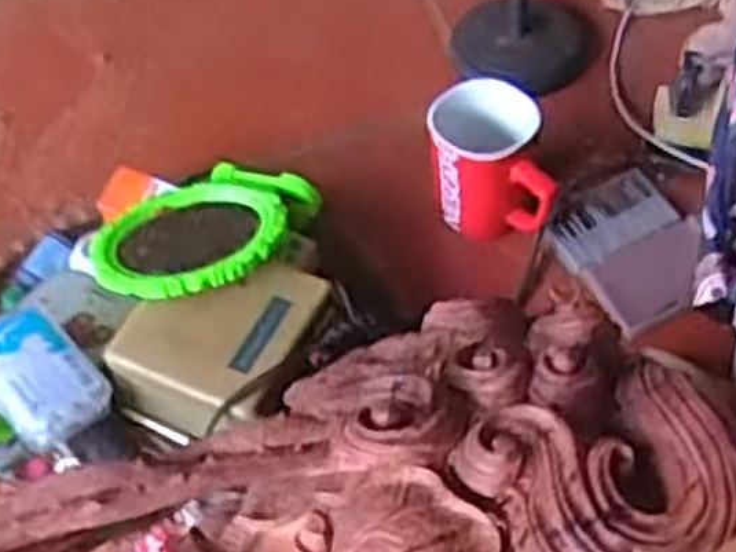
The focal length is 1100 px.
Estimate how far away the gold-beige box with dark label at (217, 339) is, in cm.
71.8
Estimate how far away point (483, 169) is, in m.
0.764
